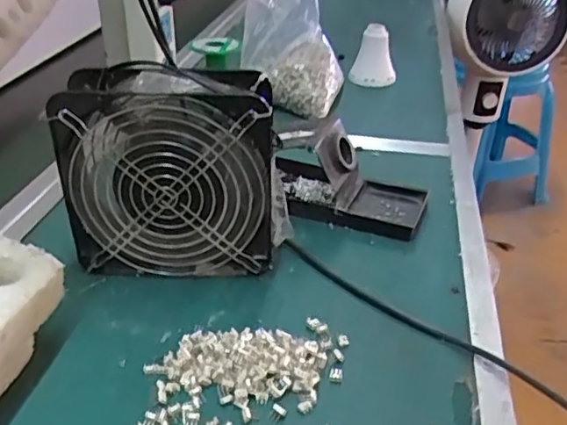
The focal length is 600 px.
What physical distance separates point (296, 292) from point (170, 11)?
35.0 centimetres

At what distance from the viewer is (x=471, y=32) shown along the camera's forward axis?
126.7 centimetres

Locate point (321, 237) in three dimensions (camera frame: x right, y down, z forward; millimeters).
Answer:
(33, 22, 513)

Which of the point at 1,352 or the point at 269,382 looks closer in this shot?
the point at 1,352

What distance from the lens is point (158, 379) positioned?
371 millimetres

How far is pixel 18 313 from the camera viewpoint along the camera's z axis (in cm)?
33.6

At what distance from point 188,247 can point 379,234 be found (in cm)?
16.7

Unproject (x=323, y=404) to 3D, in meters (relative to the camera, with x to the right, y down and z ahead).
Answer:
(0.024, 0.116, 0.361)

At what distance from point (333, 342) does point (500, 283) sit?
133.9cm

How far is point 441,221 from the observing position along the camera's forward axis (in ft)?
1.777

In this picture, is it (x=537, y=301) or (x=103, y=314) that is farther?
(x=537, y=301)

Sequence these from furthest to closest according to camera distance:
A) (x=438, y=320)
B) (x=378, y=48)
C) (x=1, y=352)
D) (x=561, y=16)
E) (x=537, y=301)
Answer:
(x=537, y=301) > (x=561, y=16) > (x=378, y=48) > (x=438, y=320) > (x=1, y=352)

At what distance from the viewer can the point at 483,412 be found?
14.16 inches

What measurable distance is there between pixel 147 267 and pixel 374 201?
21.6 centimetres

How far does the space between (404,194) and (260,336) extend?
0.227 metres

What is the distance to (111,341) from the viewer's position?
1.342 feet

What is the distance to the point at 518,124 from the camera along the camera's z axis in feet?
7.284

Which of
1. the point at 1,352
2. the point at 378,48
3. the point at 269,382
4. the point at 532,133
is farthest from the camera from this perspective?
the point at 532,133

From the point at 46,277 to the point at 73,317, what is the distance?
0.248 ft

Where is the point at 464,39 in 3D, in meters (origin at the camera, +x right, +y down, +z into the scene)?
(0.366, -0.350, 1.206)

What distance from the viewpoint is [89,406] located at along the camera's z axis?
0.363 m

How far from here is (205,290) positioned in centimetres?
45.1

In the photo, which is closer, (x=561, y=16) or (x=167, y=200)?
(x=167, y=200)
